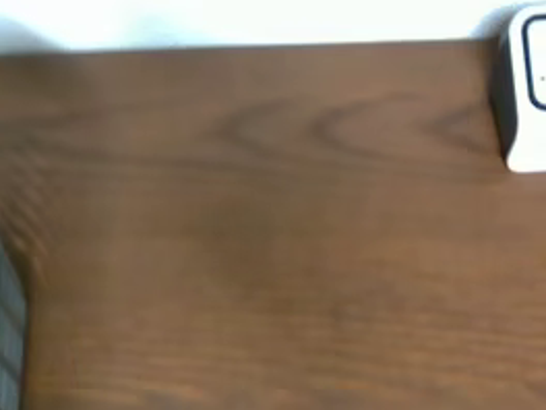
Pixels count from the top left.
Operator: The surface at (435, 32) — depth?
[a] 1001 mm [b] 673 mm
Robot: [b] 673 mm
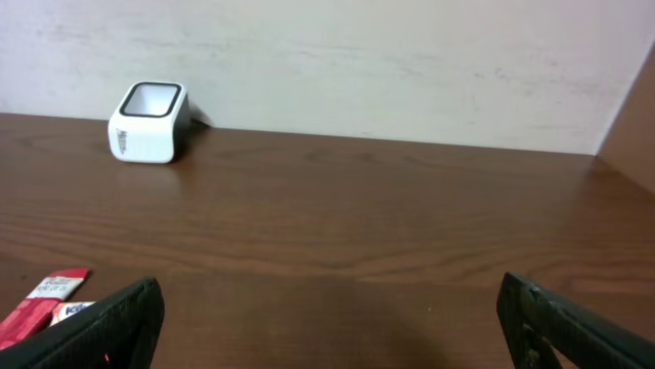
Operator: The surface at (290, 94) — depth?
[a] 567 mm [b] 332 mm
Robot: [a] 567 mm
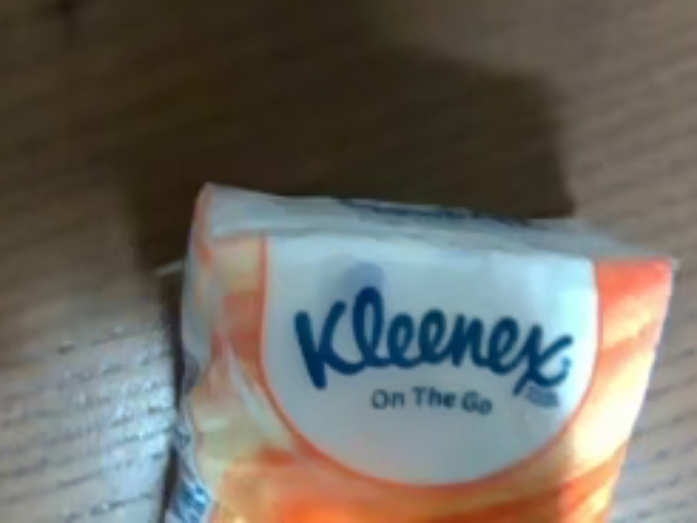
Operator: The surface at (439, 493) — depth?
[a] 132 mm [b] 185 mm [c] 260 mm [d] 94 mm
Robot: [d] 94 mm
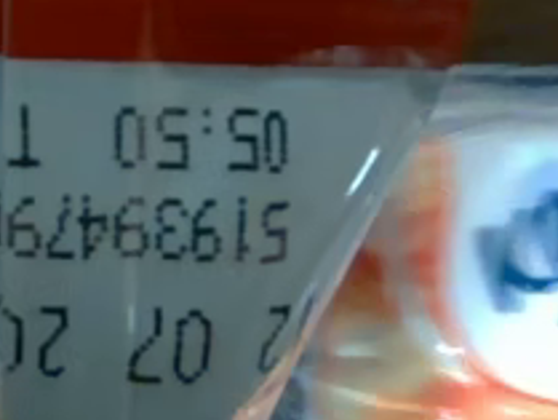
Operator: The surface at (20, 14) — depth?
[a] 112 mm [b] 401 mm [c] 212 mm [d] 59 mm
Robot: [d] 59 mm
